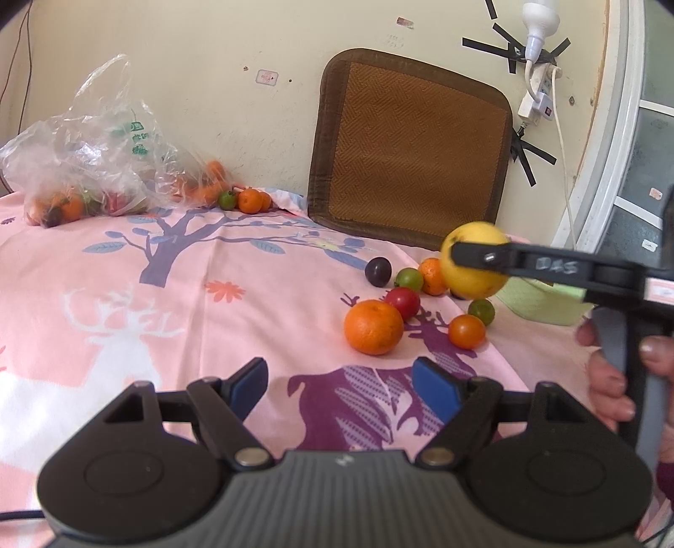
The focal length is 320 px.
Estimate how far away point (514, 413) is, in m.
0.081
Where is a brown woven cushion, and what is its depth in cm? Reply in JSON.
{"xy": [413, 141], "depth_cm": 50.1}
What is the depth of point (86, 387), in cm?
11.9
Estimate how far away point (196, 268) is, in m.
0.249
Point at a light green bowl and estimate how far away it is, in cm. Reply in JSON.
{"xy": [532, 299], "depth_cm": 32.4}
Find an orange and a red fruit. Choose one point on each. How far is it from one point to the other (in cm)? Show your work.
Orange: at (373, 326), depth ~ 20.2 cm
Red fruit: at (403, 299), depth ~ 25.6 cm
Offset in the image plane ~ 3.4 cm
Depth offset = 25.6 - 20.2 = 5.4 cm
Total distance = sqrt(offset in the image plane**2 + depth offset**2) = sqrt(3.4**2 + 5.4**2) = 6.4 cm
